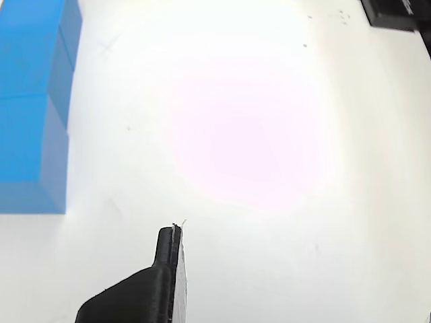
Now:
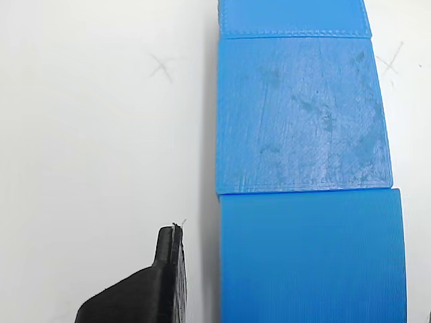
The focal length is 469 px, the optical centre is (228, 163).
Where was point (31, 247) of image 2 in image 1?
out of view
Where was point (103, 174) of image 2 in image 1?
out of view
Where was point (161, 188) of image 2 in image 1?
out of view
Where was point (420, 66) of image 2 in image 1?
[127, 51]
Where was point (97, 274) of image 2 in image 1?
out of view
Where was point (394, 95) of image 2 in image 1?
[104, 69]
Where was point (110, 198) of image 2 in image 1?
out of view
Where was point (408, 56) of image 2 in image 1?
[121, 46]
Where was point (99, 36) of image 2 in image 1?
out of view
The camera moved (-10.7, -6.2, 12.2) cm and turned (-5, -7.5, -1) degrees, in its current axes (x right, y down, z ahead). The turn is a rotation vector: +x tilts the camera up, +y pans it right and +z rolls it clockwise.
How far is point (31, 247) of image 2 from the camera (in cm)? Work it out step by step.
Same point in image 1: out of view, so can't triangulate
Depth by eye: about 15.8 cm
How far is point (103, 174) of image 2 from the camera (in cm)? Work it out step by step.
Same point in image 1: out of view, so can't triangulate
Depth by eye: about 16.6 cm
